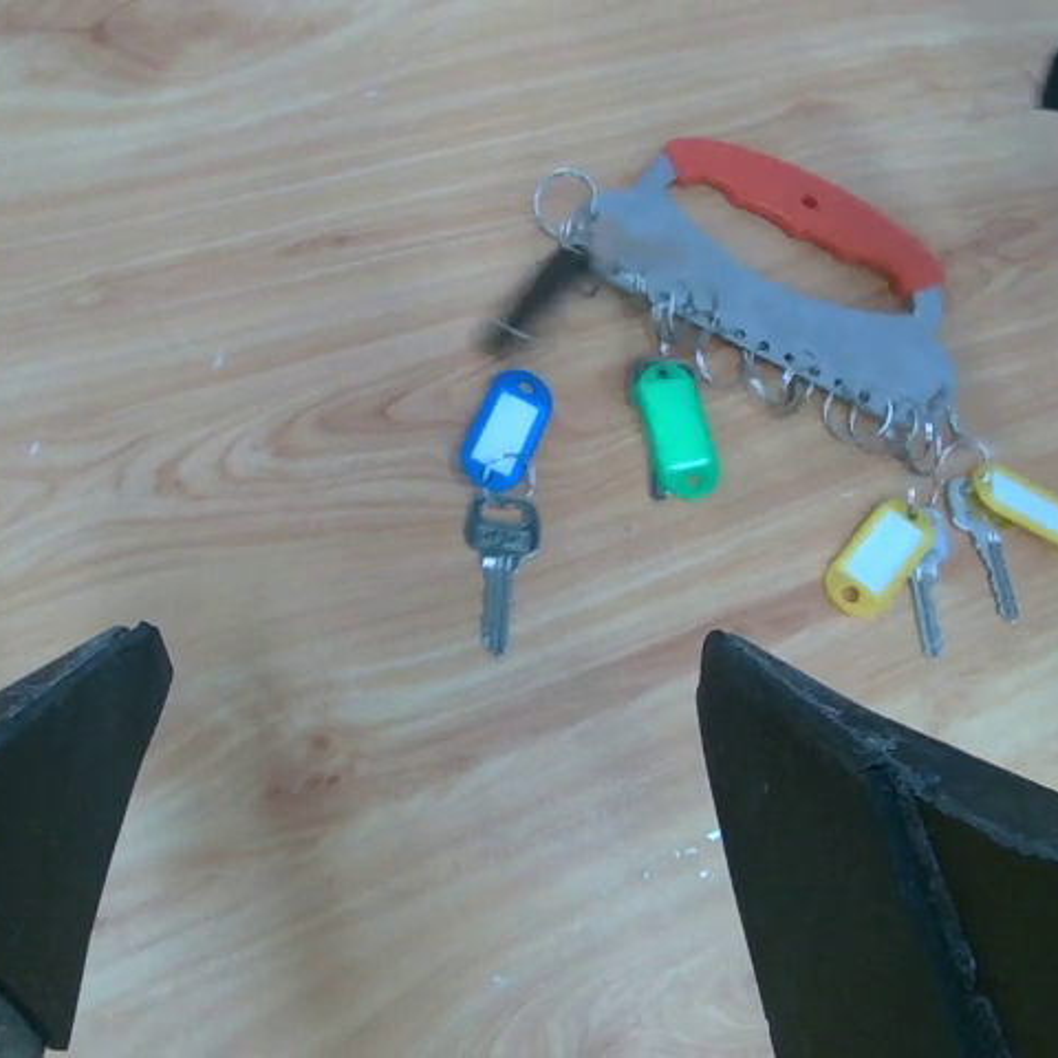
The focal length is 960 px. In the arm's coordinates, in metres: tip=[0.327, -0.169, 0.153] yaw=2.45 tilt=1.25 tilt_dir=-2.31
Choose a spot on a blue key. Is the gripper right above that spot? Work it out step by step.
Blue key: at (512, 417)
Going straight down, the gripper lands at: (357, 765)
Offset right in the picture ≈ 0.046 m
Offset up in the picture ≈ 0.112 m
Picture right, in the arm's axes = (cos(yaw), sin(yaw)) = (cos(2.45), sin(2.45)) = (-0.770, 0.638)
Picture up, in the arm's axes = (-sin(yaw), cos(yaw)) = (-0.638, -0.770)
Move = offset right × picture right + offset up × picture up = 0.046 × (-0.770, 0.638) + 0.112 × (-0.638, -0.770) = (-0.107, -0.057) m
New position = tip + move = (0.327, -0.169) + (-0.107, -0.057) = (0.220, -0.226) m
Distance to move = √((-0.107)² + (-0.057)²) = 0.121 m
Lined up (within 0.02 m)? 0.121 ≥ 0.02, so no
